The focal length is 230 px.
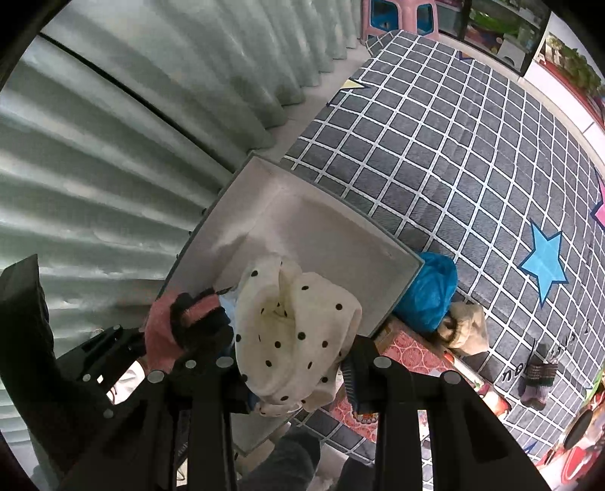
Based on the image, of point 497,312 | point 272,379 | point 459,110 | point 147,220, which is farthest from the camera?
point 147,220

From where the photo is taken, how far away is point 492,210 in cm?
24.2

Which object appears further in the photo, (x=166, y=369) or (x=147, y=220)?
(x=147, y=220)

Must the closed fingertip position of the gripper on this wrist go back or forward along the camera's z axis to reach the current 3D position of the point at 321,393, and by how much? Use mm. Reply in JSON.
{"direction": "back", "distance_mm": 45}

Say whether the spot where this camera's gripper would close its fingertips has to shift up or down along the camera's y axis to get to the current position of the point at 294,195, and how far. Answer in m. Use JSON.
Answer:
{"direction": "up", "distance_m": 0.119}

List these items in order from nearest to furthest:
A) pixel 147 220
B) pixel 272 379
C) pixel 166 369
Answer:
1. pixel 272 379
2. pixel 166 369
3. pixel 147 220

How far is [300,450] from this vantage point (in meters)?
0.412

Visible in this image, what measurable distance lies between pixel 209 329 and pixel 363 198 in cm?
23.9

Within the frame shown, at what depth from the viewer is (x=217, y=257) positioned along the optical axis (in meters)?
0.294

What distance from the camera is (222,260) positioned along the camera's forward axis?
308 millimetres

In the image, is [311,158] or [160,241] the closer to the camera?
[311,158]

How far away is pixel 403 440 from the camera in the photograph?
0.040m

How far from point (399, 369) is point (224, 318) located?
0.397ft

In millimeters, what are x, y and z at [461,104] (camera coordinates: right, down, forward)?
(262, -255, 260)

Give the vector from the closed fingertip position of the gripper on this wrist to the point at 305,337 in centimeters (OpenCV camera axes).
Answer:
(-0.1, -1.0, -5.5)

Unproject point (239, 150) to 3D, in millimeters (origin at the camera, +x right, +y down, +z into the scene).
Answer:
(-274, -446, 873)

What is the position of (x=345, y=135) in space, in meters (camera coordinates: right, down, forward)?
(0.059, -0.178, 0.303)

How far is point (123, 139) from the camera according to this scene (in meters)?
0.437

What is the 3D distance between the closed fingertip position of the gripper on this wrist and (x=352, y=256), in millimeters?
164

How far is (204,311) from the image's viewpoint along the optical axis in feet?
0.468

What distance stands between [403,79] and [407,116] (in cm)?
9.4

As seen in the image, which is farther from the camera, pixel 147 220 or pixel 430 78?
pixel 147 220

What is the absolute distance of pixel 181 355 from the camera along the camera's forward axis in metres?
0.131

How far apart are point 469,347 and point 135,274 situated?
99.9 centimetres

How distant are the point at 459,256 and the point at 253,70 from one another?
2.803 ft

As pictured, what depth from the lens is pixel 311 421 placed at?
26.5cm

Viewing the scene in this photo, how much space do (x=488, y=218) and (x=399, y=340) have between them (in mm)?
248
